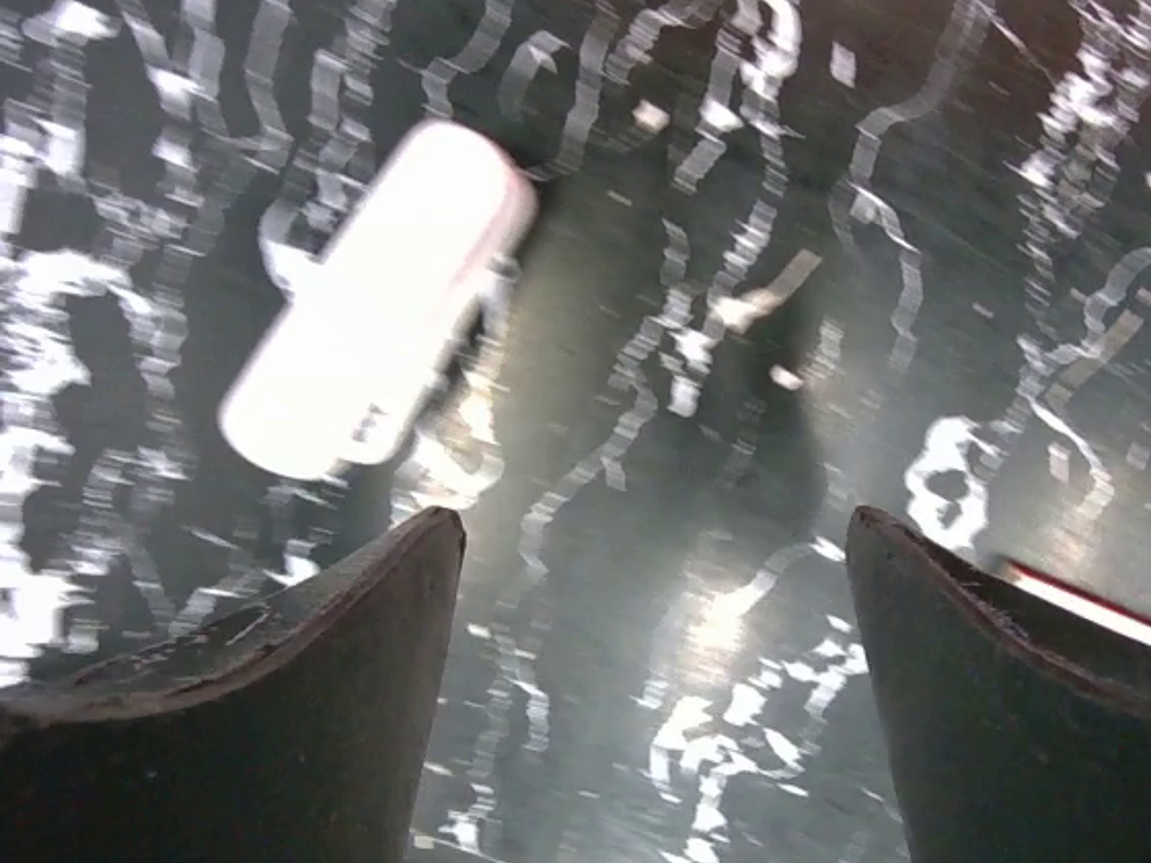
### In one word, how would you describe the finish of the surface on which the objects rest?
Shiny

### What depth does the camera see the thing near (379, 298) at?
8.2 in or so.

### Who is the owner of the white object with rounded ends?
The photo does not show who owns the white object, so I cannot tell.

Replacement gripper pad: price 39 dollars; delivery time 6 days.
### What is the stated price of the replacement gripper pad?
The stated price of the replacement gripper pad is 39 dollars.

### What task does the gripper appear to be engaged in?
Approaching or handling small objects

